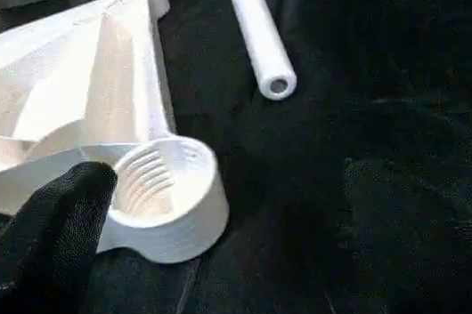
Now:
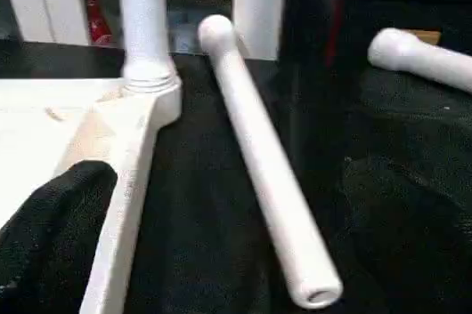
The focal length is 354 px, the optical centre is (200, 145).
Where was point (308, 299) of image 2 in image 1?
[271, 89]
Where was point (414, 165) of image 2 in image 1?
out of view
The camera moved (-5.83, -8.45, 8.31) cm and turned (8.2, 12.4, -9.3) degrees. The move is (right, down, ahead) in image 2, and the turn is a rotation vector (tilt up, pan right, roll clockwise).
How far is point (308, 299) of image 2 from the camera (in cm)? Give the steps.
In image 1: (271, 89)
Lens distortion: small
With the camera's turn undone = (271, 89) rotated by (-8.2, -12.4, 9.3) degrees = (197, 146)
Disparity in y = 146 - 299 = -153 px
Pixels from centre = 146 - 145 = 1 px
Depth = (focal length · move down - pixels from centre · move ahead) / disparity = (354 · (-8.45) - 1 · 8.31) / (-153) = (-2991.3 - 8.31) / (-153) = -2999.61 / (-153) = 19.6 cm
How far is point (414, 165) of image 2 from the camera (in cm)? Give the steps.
In image 1: out of view, so can't triangulate
Estimated depth ≈ 30.9 cm
